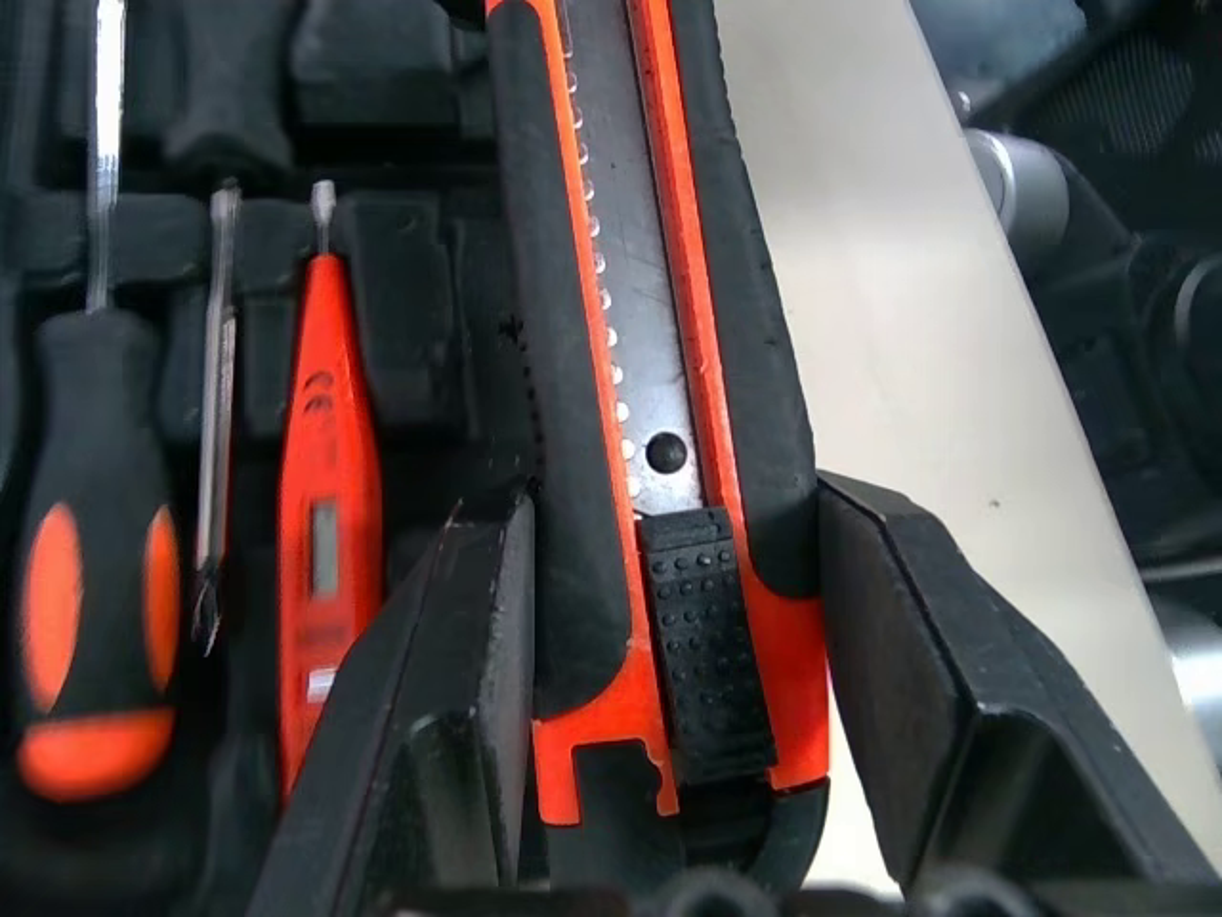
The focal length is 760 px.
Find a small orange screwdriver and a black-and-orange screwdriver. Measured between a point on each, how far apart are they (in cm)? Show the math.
Small orange screwdriver: at (325, 499), depth ≈ 13.6 cm
Black-and-orange screwdriver: at (86, 572), depth ≈ 12.4 cm
Difference across the image ≈ 3.7 cm
Depth difference = 13.6 - 12.4 = 1.2 cm
Straight-line distance = √(difference across the image² + depth difference²) = √(3.7² + 1.2²) = 3.9 cm
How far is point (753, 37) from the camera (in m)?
0.215
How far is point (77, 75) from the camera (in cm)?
16.1
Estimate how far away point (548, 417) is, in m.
0.099
